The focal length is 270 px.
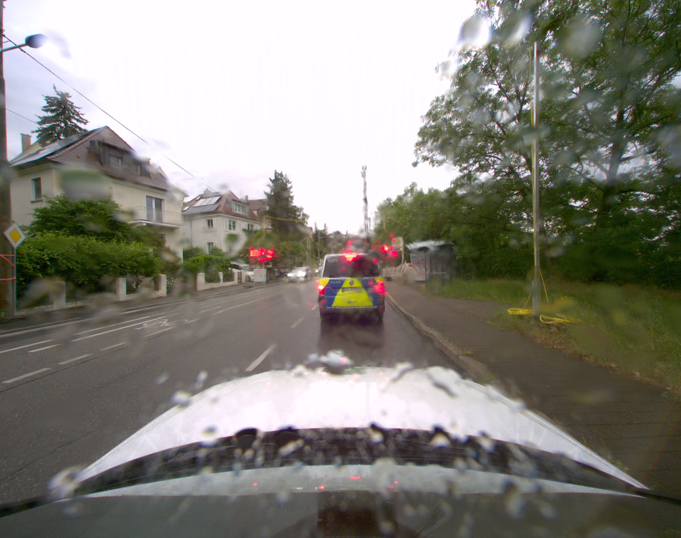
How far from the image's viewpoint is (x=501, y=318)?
566 cm

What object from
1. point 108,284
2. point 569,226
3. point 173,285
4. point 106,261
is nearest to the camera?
point 106,261

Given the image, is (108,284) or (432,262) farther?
(432,262)

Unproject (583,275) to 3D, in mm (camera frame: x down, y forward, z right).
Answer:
(241, 10706, 9811)

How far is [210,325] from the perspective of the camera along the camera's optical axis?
7.17m

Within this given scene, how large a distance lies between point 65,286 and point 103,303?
63.6 inches

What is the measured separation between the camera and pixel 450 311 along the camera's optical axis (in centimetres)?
804

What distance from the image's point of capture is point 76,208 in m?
13.5

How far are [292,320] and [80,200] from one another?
1500cm

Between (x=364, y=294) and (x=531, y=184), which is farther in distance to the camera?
(x=364, y=294)

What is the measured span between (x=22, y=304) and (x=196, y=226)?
29394 mm

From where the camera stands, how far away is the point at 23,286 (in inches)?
341

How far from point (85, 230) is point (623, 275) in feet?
78.7

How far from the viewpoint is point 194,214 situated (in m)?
35.8

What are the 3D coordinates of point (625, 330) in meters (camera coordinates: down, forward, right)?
(0.93, 4.10, 4.39)

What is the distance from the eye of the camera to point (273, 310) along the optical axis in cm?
973

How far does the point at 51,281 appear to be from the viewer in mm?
9443

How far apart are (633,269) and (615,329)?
10.9 metres

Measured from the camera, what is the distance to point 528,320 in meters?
5.04

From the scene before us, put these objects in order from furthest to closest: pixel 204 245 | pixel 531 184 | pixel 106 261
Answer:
pixel 204 245 → pixel 106 261 → pixel 531 184

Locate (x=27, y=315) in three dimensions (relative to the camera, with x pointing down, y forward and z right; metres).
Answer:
(1.38, 7.97, -9.42)

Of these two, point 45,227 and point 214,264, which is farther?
point 214,264

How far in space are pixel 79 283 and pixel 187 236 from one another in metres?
28.8
